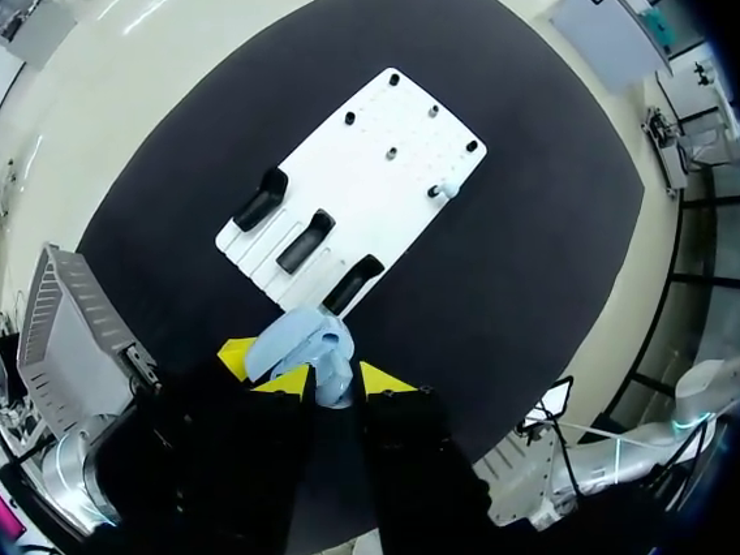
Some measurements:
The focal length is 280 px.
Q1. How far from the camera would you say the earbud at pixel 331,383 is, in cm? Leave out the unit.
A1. 10.8

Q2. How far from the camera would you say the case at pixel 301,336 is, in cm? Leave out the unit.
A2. 11.0

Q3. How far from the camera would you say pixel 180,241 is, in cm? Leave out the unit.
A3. 25.6

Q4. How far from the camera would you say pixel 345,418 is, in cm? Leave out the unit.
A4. 29.1

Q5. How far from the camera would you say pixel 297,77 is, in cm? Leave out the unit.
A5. 25.8

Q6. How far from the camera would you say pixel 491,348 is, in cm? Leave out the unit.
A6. 30.8

